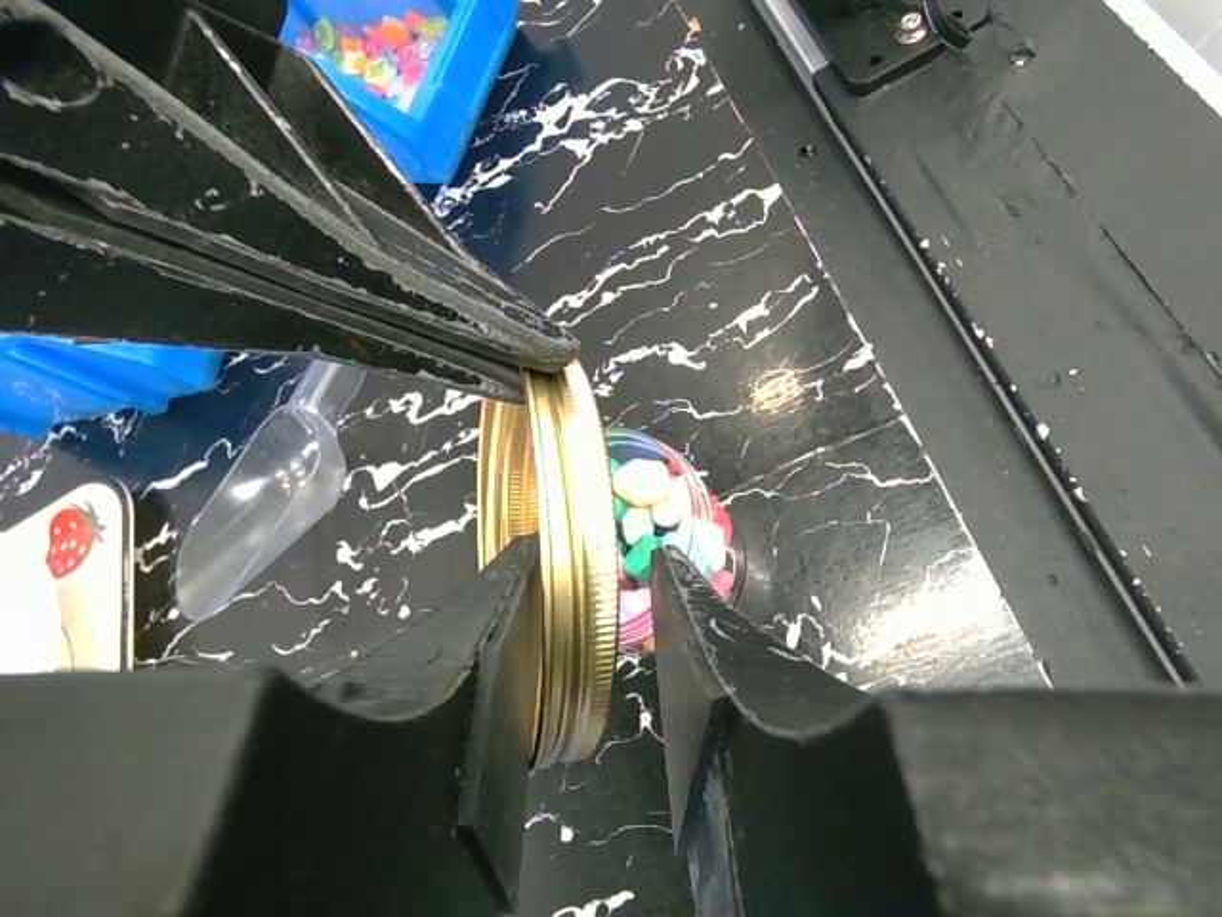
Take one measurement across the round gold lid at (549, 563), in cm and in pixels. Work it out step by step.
True span ≈ 6.9 cm
Opposite edges: (530, 372), (569, 761)
Apparent span = √((569 − 530)² + (761 − 372)²) = 391 px
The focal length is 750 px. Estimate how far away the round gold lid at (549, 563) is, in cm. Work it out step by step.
Depth = focal length × true span / apparent span = 750 × 6.9 / 391 = 13.2 cm
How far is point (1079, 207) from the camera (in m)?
0.31
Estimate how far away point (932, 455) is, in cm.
30.4
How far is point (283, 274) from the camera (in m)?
0.10
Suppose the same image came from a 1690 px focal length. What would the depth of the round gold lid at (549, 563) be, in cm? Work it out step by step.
Depth = focal length × true span / apparent span = 1690 × 6.9 / 391 = 29.8 cm
